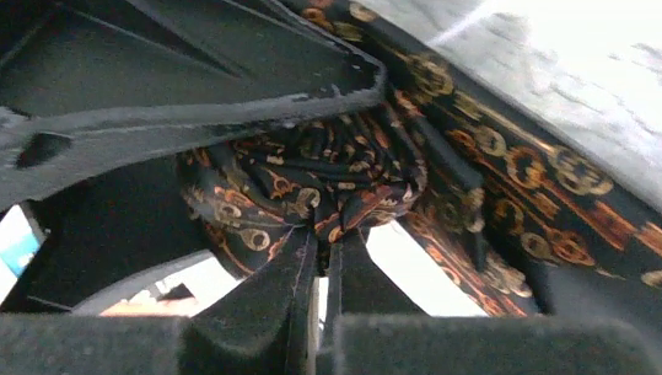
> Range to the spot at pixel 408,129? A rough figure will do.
about 5 inches
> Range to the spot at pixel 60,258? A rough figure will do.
about 7 inches
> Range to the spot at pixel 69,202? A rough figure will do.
about 7 inches
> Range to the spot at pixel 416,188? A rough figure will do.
about 5 inches
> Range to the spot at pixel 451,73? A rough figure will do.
about 5 inches
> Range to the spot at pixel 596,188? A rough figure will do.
about 4 inches
